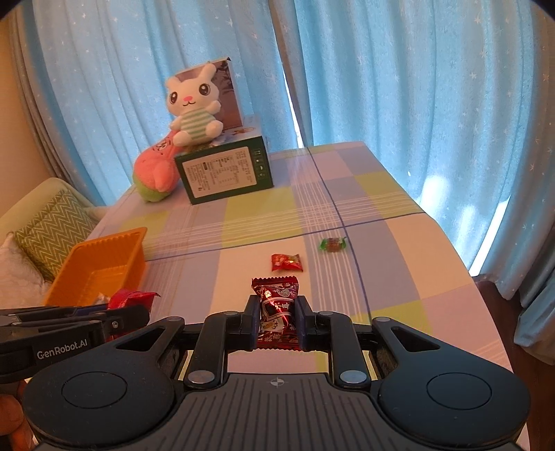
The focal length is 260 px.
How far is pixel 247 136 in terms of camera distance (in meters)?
0.533

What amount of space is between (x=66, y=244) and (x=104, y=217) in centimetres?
57.6

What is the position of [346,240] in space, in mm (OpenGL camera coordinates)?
(115, 0, -423)

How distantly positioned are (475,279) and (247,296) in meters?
1.258

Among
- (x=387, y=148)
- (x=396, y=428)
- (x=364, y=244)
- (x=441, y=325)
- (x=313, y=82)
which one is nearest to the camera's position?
(x=396, y=428)

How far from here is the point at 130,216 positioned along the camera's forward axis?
63.7cm

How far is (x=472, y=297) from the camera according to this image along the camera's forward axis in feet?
0.929

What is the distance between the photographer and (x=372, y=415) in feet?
0.141

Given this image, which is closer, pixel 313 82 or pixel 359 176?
pixel 359 176

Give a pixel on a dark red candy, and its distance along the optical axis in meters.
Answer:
[278, 309], 0.134 meters

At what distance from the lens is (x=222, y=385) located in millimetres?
54

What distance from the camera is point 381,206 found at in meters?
0.472

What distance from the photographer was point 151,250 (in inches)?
19.81

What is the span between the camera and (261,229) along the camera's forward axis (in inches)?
19.09

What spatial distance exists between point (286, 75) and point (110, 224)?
0.663m

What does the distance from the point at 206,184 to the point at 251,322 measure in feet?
1.730

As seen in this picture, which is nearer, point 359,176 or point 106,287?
point 106,287

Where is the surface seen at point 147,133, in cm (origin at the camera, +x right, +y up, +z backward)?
(-52.4, 43.0, -89.3)
